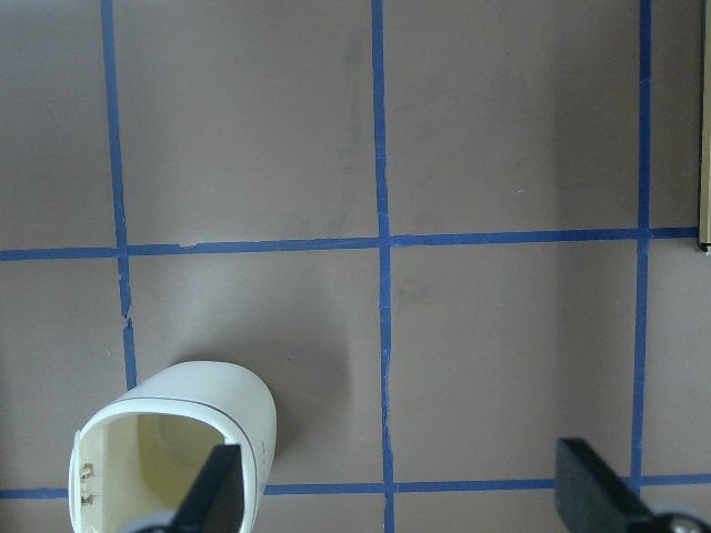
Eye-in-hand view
Question: How far off is the point at (11, 48) from the point at (198, 146) in centimeters?
Answer: 18.7

Question: From this vantage point, how far off is the point at (194, 127) in centimeters?
Answer: 46.3

Question: depth from camera for the point at (581, 162)
Use centimeters.
Answer: 46.1

Question: Guess how far the point at (11, 48) is from the lens. Use centimeters.
Answer: 45.6

Question: is the camera less than 110 centimetres away from the point at (198, 146)
(Y/N)
Answer: Y

Question: What's the depth of the point at (150, 452) in this frame in centimeters?
Answer: 47.8

Question: For this image, determine the depth of the point at (129, 329). Use centimeters.
Answer: 48.5

Question: What's the distance to the point at (423, 68) from the camera position in centimeters?
Answer: 45.5

